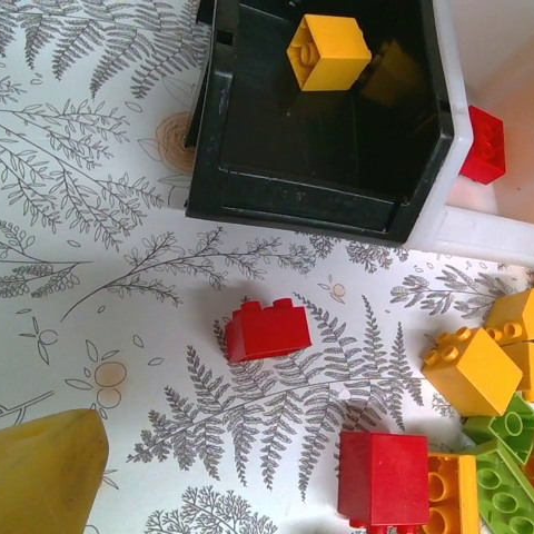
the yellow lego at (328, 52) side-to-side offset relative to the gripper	0.7cm right
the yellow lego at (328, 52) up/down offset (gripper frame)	7.5cm up
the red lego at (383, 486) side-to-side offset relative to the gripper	3.0cm right
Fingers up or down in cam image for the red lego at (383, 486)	down
